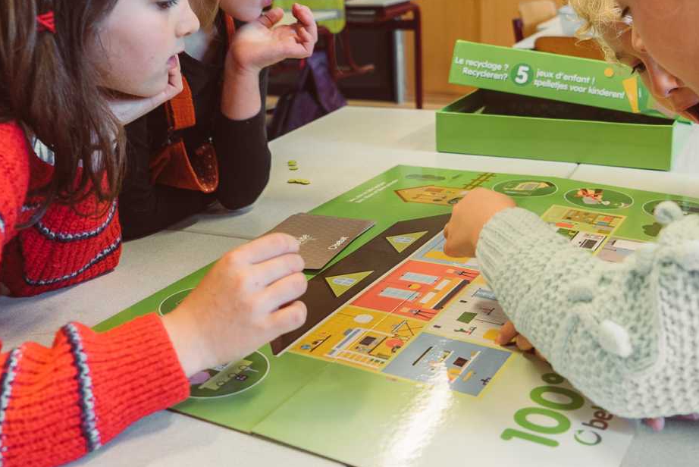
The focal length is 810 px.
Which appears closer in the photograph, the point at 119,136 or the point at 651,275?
the point at 651,275

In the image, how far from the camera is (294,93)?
8.96ft

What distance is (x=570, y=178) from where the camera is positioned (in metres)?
1.08

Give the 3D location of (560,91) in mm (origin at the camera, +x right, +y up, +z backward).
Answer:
(321, 216, -1214)

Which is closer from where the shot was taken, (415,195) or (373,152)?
(415,195)

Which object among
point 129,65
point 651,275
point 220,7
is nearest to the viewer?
point 651,275

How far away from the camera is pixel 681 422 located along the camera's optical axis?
0.57 metres

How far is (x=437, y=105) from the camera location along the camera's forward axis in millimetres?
4340

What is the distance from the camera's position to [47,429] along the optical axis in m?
0.54

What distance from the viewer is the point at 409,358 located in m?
0.65

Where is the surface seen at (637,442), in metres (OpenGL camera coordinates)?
(0.19, -0.14, -0.55)

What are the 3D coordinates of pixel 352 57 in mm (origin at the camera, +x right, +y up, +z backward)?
(19, 950, -4310)

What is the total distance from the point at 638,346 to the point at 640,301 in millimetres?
31

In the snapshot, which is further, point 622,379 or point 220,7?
point 220,7

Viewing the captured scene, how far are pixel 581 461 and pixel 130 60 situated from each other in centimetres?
51

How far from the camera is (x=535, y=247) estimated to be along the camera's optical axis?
626 mm

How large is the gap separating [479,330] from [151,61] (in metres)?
0.39

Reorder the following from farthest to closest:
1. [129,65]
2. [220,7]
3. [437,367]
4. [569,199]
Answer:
1. [220,7]
2. [569,199]
3. [129,65]
4. [437,367]

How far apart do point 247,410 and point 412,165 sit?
0.66 meters

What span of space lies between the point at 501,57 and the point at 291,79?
2.03 metres

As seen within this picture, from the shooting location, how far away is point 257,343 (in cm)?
62

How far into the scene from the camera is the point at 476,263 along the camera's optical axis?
0.78 m

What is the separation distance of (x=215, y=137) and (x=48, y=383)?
0.61m
